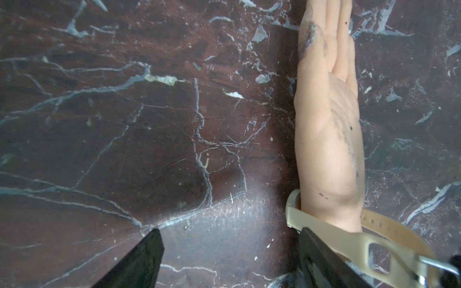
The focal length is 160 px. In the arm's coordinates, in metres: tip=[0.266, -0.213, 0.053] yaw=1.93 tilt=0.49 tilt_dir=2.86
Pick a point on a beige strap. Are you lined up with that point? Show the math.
Beige strap: at (410, 273)
Going straight down, the gripper lands at: (215, 205)
Gap right in the image ≈ 0.077 m
Gap up in the image ≈ -0.006 m
Image right, in the arm's axes = (cos(yaw), sin(yaw)) = (cos(1.93), sin(1.93)) = (-0.352, 0.936)
Image up, in the arm's axes = (-sin(yaw), cos(yaw)) = (-0.936, -0.352)
Move = gap right × image right + gap up × image up = 0.077 × (-0.352, 0.936) + (-0.006) × (-0.936, -0.352) = (-0.021, 0.074) m
Target = tip + move = (0.266, -0.213) + (-0.021, 0.074) = (0.245, -0.139) m
Distance to move = √((-0.021)² + 0.074²) = 0.077 m
Lined up (within 0.02 m)? 0.077 ≥ 0.02, so no
